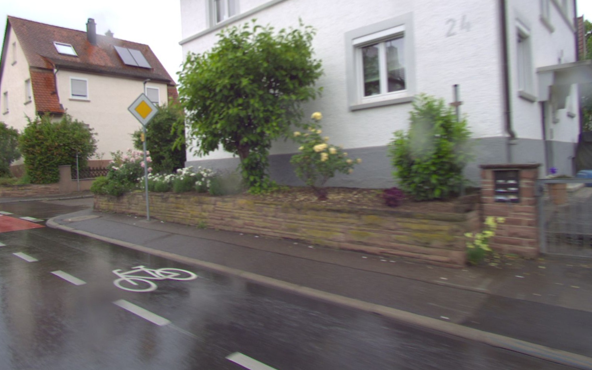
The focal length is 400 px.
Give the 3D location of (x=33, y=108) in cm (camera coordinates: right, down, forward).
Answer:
(-1547, -434, 2254)

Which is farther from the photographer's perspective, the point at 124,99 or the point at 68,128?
the point at 124,99

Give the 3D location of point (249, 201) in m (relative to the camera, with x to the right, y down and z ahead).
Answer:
(-0.90, 0.32, 7.68)

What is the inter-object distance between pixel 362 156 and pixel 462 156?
2.62 m

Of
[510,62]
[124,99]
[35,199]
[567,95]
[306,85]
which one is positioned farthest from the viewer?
[124,99]

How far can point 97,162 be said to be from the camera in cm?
2440

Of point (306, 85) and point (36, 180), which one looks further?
point (36, 180)

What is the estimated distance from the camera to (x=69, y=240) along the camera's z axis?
2009 cm

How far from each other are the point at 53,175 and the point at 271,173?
1507cm

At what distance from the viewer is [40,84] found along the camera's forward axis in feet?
73.1

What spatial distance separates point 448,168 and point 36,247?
20.1 metres

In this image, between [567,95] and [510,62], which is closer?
[510,62]

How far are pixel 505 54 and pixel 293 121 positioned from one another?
3881 mm

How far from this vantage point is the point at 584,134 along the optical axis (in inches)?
503

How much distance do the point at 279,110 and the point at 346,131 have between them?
159 centimetres

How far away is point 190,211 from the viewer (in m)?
8.91

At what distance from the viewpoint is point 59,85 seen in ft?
74.3

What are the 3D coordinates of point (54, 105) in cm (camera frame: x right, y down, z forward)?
(-1412, -449, 2241)

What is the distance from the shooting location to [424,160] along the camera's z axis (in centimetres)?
600

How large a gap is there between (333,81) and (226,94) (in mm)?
2468

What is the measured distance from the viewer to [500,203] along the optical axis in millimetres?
5646

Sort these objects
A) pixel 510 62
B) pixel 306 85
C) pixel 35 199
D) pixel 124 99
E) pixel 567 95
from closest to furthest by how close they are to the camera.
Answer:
pixel 510 62 < pixel 306 85 < pixel 567 95 < pixel 35 199 < pixel 124 99

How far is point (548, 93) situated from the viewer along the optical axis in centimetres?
905
